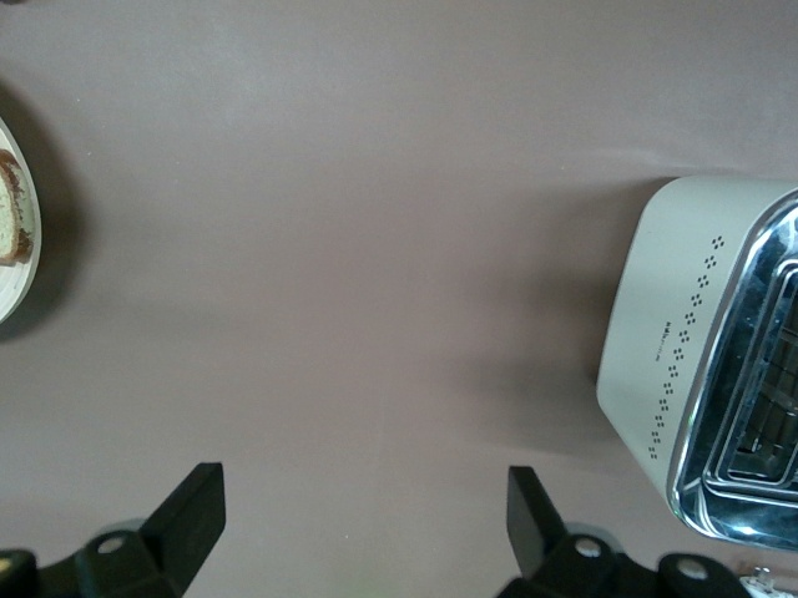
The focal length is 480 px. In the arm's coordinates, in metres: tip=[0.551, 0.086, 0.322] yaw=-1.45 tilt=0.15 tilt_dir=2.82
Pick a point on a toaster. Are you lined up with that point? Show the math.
Toaster: at (696, 389)
Where the gripper would land: (408, 279)
Gap right in the image ≈ 0.194 m
Gap up in the image ≈ -0.038 m
Image right, in the arm's axes = (cos(yaw), sin(yaw)) = (cos(-1.45), sin(-1.45)) = (0.121, -0.993)
Image up, in the arm's axes = (-sin(yaw), cos(yaw)) = (0.993, 0.121)
Move = gap right · image right + gap up · image up = 0.194 · (0.121, -0.993) + (-0.038) · (0.993, 0.121) = (-0.014, -0.197) m
New position = tip + move = (0.551, 0.086) + (-0.014, -0.197) = (0.537, -0.111) m
Length of the move = √((-0.014)² + (-0.197)²) = 0.197 m
Lined up (within 0.02 m)? 0.197 ≥ 0.02, so no
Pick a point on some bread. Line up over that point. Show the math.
Bread: at (15, 192)
Where the gripper would land: (408, 279)
Gap right in the image ≈ -0.342 m
Gap up in the image ≈ 0.091 m
Image right, in the arm's axes = (cos(yaw), sin(yaw)) = (cos(-1.45), sin(-1.45)) = (0.121, -0.993)
Image up, in the arm's axes = (-sin(yaw), cos(yaw)) = (0.993, 0.121)
Move = gap right · image right + gap up · image up = -0.342 · (0.121, -0.993) + 0.091 · (0.993, 0.121) = (0.049, 0.351) m
New position = tip + move = (0.551, 0.086) + (0.049, 0.351) = (0.600, 0.437) m
Length of the move = √(0.049² + 0.351²) = 0.354 m
Already lined up (within 0.02 m)? 0.354 ≥ 0.02, so no
